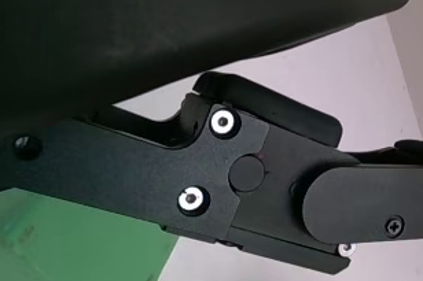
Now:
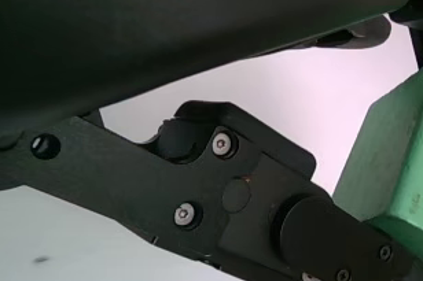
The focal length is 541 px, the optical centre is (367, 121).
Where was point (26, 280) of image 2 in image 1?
out of view
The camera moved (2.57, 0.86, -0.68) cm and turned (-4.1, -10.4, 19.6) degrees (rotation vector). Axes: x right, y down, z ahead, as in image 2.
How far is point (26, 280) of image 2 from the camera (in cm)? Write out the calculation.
Same point in image 1: out of view, so can't triangulate
Estimated depth ≈ 16.7 cm
